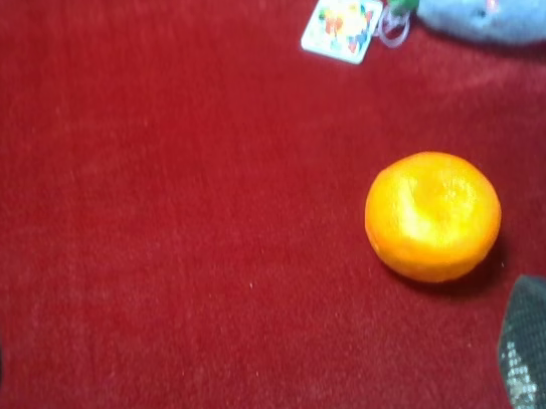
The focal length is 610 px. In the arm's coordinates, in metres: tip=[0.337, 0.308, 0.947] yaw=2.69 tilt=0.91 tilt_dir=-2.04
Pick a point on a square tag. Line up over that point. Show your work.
Square tag: at (342, 25)
Spot straight below the gripper: below the picture
Gap right in the picture: about 0.089 m
Gap up in the picture: about 0.292 m
Picture right, in the arm's axes = (cos(yaw), sin(yaw)) = (cos(2.69), sin(2.69)) = (-0.900, 0.436)
Picture up, in the arm's axes = (-sin(yaw), cos(yaw)) = (-0.436, -0.900)
Move = gap right * picture right + gap up * picture up = 0.089 * (-0.900, 0.436) + 0.292 * (-0.436, -0.900) = (-0.207, -0.224) m
Goal = tip + move = (0.337, 0.308) + (-0.207, -0.224) = (0.130, 0.084) m
Distance to move = sqrt((-0.207)^2 + (-0.224)^2) = 0.305 m
Lined up before moving (within 0.02 m)? 0.305 >= 0.02, so no
